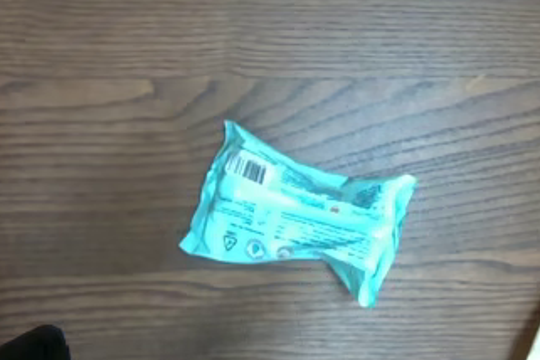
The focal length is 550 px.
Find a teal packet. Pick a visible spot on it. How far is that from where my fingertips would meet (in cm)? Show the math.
Where the fingertips would meet: pixel (345, 358), depth: about 9.5 cm
Teal packet: pixel (283, 211), depth: about 32.7 cm
Forward = object depth - fingertip depth = 32.7 - 9.5 = 23.2 cm
Right of the fingertips: about -4.0 cm
Down from the fingertips: about -0.6 cm
Distance = sqrt(forward^2 + right^2 + down^2) = sqrt(23.2^2 + (-4.0)^2 + (-0.6)^2) = 23.5 cm
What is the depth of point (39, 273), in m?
0.332
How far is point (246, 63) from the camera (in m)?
0.362
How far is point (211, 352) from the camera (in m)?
0.344
